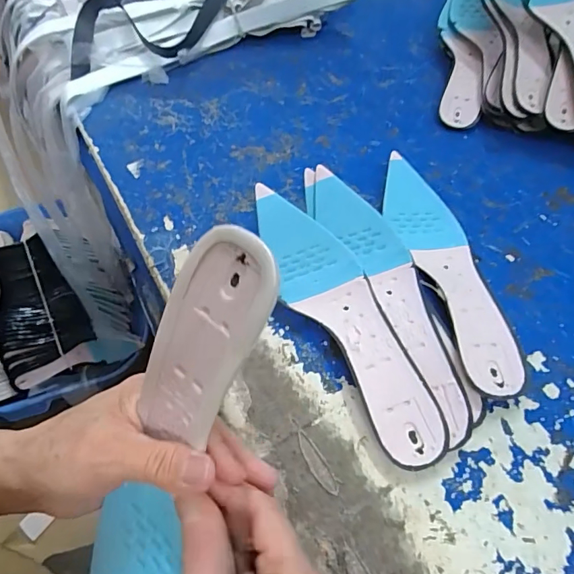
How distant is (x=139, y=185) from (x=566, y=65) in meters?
0.480

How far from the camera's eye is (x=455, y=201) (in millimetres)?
472

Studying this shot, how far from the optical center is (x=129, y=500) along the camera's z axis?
0.265 metres

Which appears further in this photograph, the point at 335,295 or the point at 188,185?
the point at 188,185

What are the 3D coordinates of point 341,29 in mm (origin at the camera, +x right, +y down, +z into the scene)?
(81, -385, 674)

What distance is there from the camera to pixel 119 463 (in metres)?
0.219

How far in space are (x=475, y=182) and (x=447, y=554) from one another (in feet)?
1.188

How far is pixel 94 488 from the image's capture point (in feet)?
0.732

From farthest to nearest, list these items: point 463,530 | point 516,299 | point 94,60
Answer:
1. point 94,60
2. point 516,299
3. point 463,530

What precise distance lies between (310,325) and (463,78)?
1.271 ft

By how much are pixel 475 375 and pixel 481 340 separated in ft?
0.100

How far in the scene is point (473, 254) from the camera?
431mm

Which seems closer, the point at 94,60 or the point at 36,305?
the point at 94,60

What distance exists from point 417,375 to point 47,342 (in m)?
0.845

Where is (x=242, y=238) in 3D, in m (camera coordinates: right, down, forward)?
(-0.020, -0.021, 0.201)

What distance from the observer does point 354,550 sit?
0.293m

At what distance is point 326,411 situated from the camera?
347 mm

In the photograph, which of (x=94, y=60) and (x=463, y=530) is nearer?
(x=463, y=530)

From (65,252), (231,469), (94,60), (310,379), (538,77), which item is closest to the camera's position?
(231,469)

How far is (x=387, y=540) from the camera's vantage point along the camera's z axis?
0.297 meters

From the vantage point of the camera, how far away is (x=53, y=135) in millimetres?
636

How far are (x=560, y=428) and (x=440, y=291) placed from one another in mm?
133

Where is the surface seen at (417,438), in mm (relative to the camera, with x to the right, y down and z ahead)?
(92, 107, 317)
